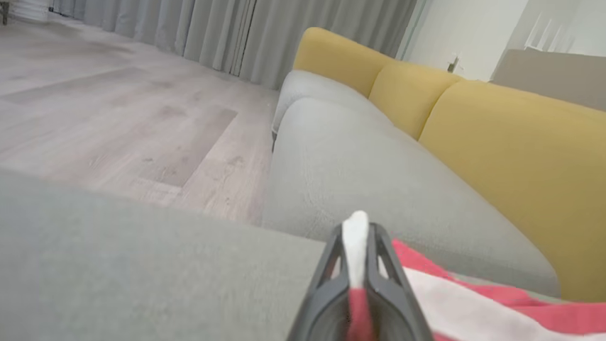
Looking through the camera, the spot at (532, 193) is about 0.81 m away.
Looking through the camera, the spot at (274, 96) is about 3.26 m away.
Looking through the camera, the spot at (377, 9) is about 3.43 m away.
